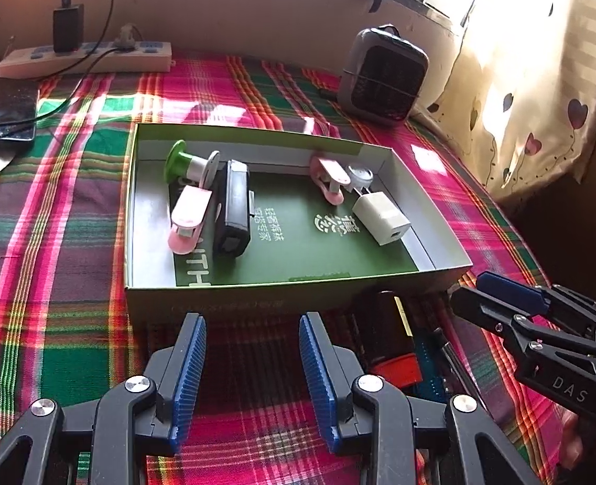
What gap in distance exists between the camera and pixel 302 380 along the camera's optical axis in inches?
6.51

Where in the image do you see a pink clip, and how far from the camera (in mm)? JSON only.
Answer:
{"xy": [191, 215], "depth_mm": 180}

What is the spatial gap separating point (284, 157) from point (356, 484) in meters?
0.251

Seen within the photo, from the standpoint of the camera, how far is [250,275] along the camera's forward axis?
19.7 centimetres

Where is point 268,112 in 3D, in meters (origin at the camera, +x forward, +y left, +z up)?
(0.365, 0.032, 0.156)

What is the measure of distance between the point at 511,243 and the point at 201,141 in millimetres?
399

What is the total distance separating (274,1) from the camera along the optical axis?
44.0 cm

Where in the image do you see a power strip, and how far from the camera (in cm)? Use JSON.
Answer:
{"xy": [137, 62], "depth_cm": 34.0}

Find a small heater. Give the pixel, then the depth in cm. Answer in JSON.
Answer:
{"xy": [383, 84], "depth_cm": 40.2}

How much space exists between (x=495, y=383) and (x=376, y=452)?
0.219 m

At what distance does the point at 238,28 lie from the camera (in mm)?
460

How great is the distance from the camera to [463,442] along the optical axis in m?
0.057

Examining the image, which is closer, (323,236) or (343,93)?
(323,236)

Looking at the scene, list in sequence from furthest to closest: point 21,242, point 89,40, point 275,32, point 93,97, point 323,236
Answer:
point 275,32, point 89,40, point 93,97, point 323,236, point 21,242

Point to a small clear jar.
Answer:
[361, 175]

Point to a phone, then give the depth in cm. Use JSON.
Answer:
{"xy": [2, 109], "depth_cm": 19.0}

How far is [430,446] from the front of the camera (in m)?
0.069

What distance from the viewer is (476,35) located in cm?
48.8

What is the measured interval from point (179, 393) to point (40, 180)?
217mm

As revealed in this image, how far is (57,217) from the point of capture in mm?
173

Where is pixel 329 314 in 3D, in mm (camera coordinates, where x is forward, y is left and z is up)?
(200, -20, -45)

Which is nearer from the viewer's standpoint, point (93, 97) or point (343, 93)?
point (93, 97)

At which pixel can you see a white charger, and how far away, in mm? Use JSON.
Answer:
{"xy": [382, 218], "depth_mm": 252}
